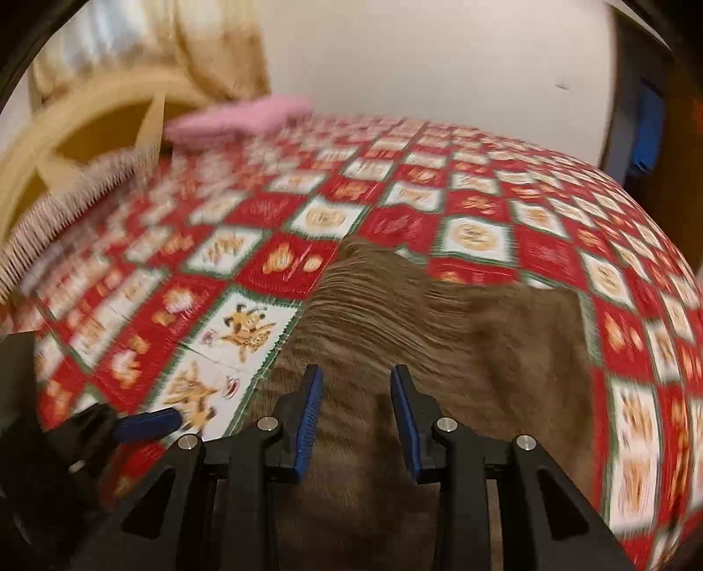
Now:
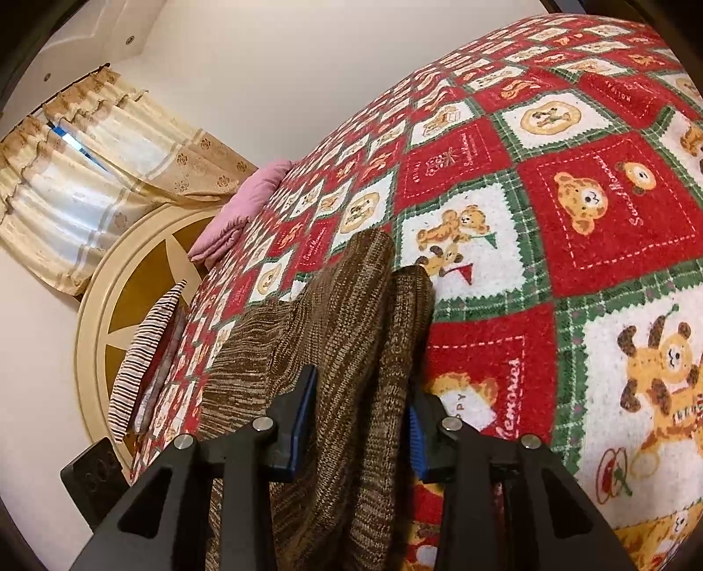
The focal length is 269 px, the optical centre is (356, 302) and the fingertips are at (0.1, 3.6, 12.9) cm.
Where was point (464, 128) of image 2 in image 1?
[559, 242]
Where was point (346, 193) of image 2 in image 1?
[436, 201]
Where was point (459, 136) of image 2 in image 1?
[556, 244]
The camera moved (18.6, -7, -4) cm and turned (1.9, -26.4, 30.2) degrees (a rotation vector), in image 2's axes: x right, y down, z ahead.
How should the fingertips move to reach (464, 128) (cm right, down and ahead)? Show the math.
In image 1: (559, 242)
Lens distortion: too large to triangulate
Estimated depth ~ 18.3 cm
Right of the camera ~ 9.4 cm
Down from the camera ~ -15.0 cm
Offset = (right, down, depth) - fingertips = (9.4, -15.0, 18.3) - (0.1, 3.6, 12.9) = (9.3, -18.6, 5.4) cm
Would the fingertips close on that exact spot? no
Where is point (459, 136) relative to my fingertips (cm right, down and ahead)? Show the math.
In image 1: (556, 244)
Lens distortion: too large to triangulate
Estimated depth ~ 18.3 cm
Right of the camera ~ 8.7 cm
Down from the camera ~ -14.0 cm
Offset = (right, down, depth) - fingertips = (8.7, -14.0, 18.3) - (0.1, 3.6, 12.9) = (8.6, -17.6, 5.4) cm
Would the fingertips close on that exact spot? no
